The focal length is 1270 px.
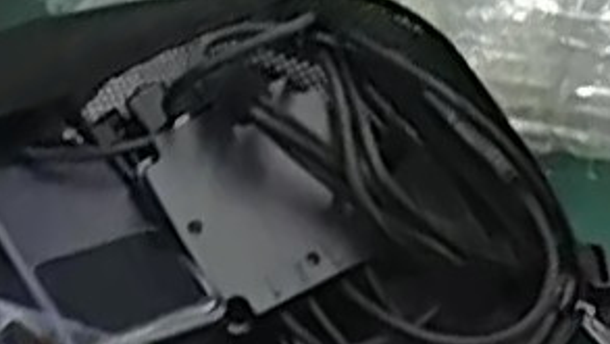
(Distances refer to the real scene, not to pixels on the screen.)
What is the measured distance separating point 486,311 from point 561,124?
149 millimetres

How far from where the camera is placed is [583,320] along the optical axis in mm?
503

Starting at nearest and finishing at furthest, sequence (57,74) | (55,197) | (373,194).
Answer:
(373,194) → (55,197) → (57,74)

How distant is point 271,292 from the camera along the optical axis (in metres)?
0.44

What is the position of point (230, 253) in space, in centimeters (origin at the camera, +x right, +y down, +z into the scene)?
(-2.6, 2.9, 45.0)

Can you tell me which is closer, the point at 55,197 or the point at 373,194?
the point at 373,194

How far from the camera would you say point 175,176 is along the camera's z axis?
1.516ft

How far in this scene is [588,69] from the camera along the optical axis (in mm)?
665

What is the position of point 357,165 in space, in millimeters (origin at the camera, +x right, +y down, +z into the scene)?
(18, -2, 443)

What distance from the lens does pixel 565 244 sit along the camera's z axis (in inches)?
19.97

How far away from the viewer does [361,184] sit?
0.44m

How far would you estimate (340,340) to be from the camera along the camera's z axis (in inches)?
17.57

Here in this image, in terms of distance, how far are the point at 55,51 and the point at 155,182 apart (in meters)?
0.12

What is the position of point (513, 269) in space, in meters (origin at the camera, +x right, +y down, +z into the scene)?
(0.088, 0.042, 0.539)

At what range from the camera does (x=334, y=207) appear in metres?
0.46

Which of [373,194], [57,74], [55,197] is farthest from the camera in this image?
[57,74]

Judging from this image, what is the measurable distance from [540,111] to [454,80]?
0.440 feet

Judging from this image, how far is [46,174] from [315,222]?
0.11 meters

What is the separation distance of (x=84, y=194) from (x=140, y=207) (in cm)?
2.9

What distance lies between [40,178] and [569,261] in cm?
21.0

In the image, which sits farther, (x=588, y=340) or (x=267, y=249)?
(x=588, y=340)

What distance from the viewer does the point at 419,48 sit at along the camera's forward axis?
1.688 ft
